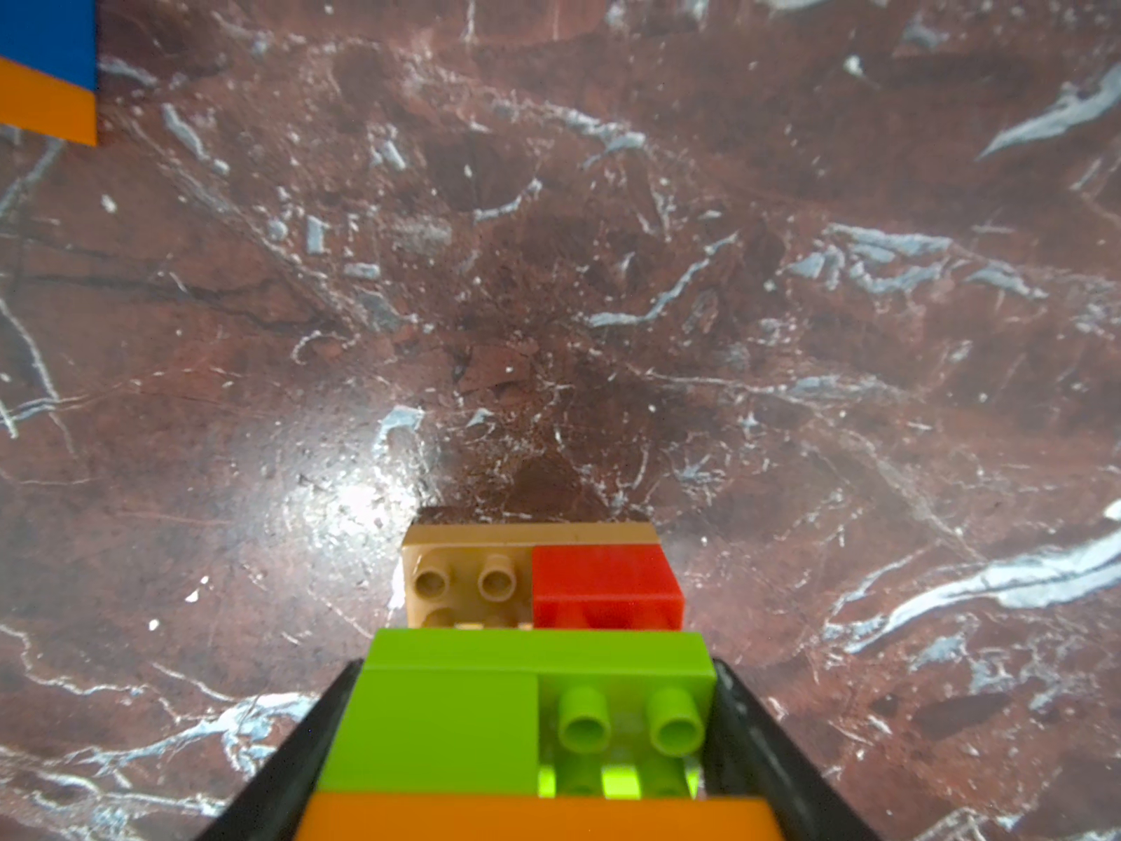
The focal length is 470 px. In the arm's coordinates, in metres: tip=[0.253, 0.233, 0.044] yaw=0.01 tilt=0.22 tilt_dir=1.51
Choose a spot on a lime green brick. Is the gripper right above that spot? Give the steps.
Lime green brick: pixel (434, 731)
Spot straight below the gripper: (535, 682)
Offset right in the picture ≈ -0.017 m
Offset up in the picture ≈ 0.009 m, ignoring height (the point only appears below the landing spot because of the viewpoint)
Picture right, in the arm's axes = (cos(yaw), sin(yaw)) = (cos(0.01), sin(0.01)) = (1.000, 0.010)
Picture up, in the arm's axes = (-sin(yaw), cos(yaw)) = (-0.010, 1.000)
Move = offset right · picture right + offset up · picture up = -0.017 · (1.000, 0.010) + 0.009 · (-0.010, 1.000) = (-0.017, 0.009) m
New position = tip + move = (0.253, 0.233) + (-0.017, 0.009) = (0.236, 0.242) m
Distance to move = √((-0.017)² + 0.009²) = 0.019 m
Lined up (within 0.02 m)? 0.019 < 0.02, so yes
